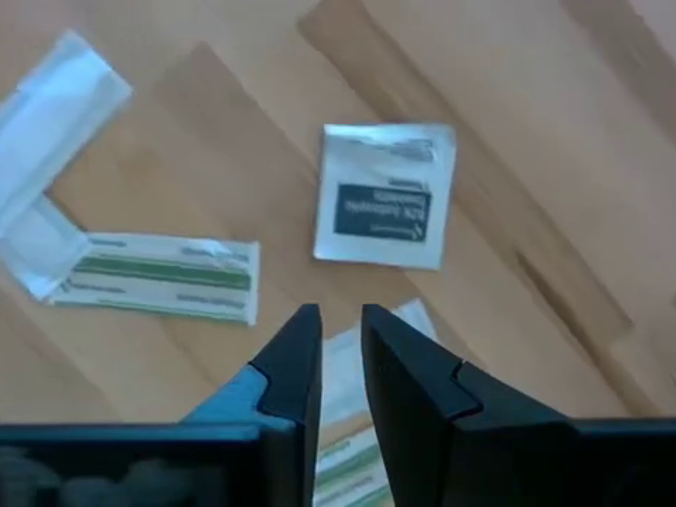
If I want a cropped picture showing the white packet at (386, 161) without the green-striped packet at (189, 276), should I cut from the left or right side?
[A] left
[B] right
[A] left

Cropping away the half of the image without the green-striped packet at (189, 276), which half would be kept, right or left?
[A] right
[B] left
[B] left

